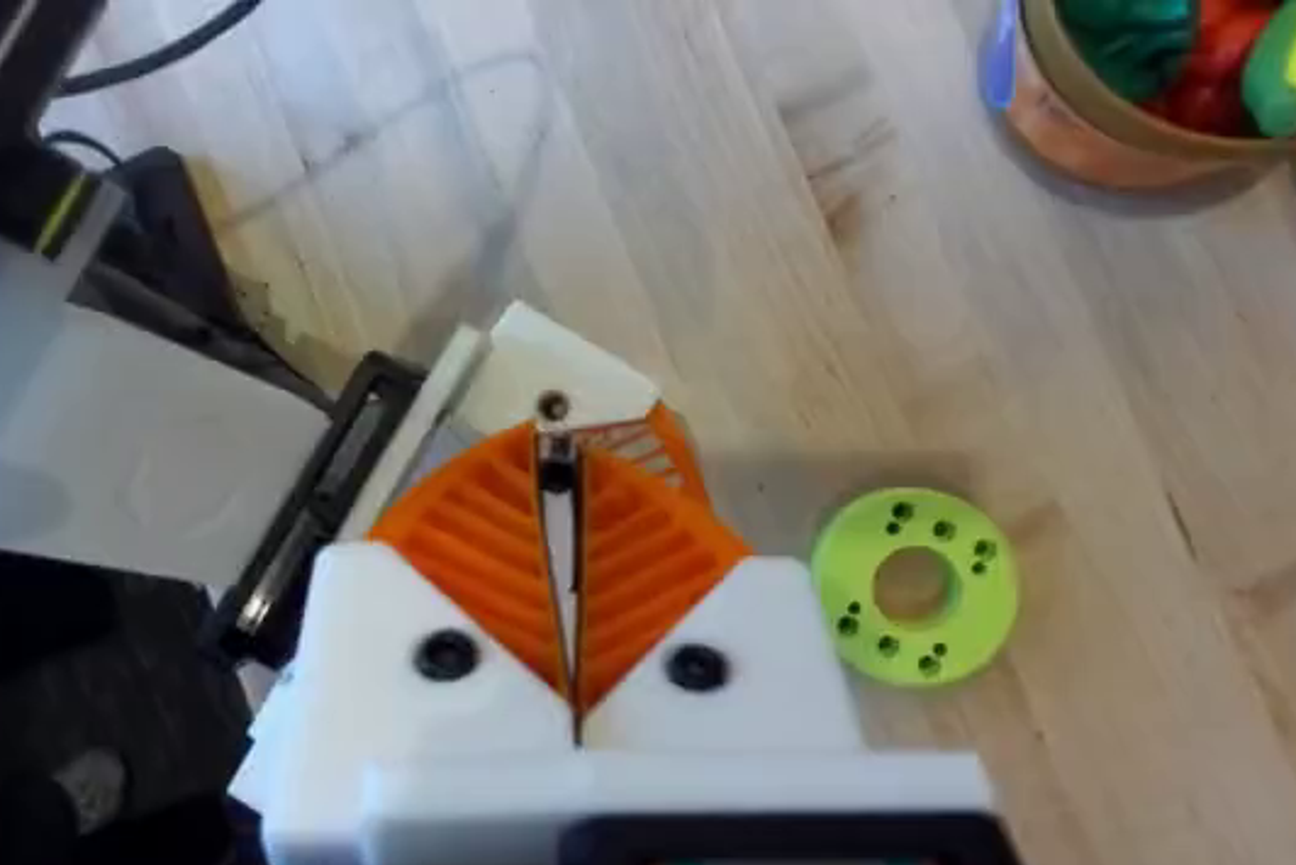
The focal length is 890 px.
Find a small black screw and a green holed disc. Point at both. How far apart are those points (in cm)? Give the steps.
Small black screw: at (697, 666), depth ≈ 14.6 cm
Green holed disc: at (902, 525), depth ≈ 39.7 cm
Difference in the image plane ≈ 13.1 cm
Depth difference = 39.7 - 14.6 = 25.1 cm
Distance = sqrt(difference in the image plane^2 + depth difference^2) = sqrt(13.1^2 + 25.1^2) = 28.3 cm
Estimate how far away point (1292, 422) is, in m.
0.394
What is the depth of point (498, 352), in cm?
26.5
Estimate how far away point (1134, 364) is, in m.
0.403
